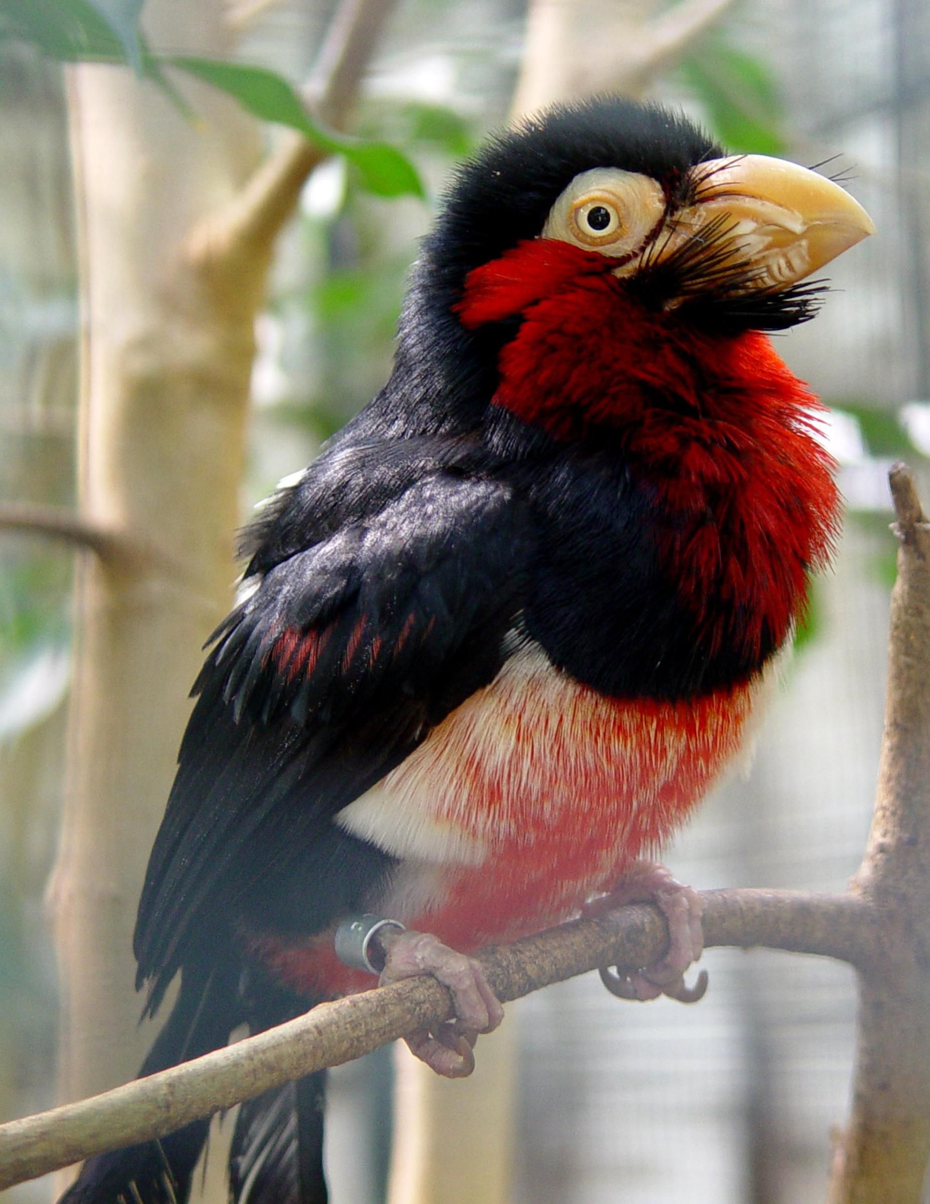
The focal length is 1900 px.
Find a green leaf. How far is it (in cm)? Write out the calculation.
Location: (295, 115)
Edges: (172, 54), (422, 191)
Apparent size = √((422 - 172)² + (191 - 54)²) = 285 px
True size ≈ 6.0 cm
Distance = focal length · true size / apparent size = 1900 · 6.0 / 285 = 40.0 cm
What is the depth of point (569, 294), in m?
0.415
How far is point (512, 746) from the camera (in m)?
0.392
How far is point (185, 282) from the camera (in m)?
0.501
